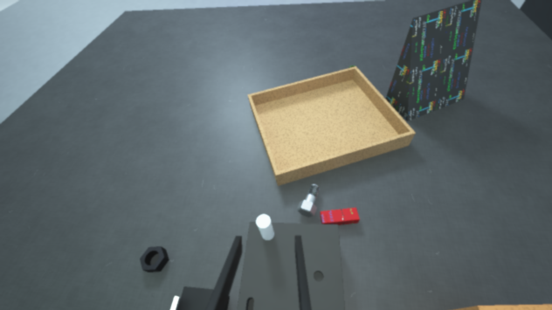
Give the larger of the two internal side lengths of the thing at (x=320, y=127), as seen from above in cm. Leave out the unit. 24.6
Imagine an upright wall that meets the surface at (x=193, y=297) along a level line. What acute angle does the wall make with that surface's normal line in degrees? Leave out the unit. 0
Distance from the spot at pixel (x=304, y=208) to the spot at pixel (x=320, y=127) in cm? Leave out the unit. 19.1
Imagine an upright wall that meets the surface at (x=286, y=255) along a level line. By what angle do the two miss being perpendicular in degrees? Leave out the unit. 0
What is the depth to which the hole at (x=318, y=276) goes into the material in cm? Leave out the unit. 0.6
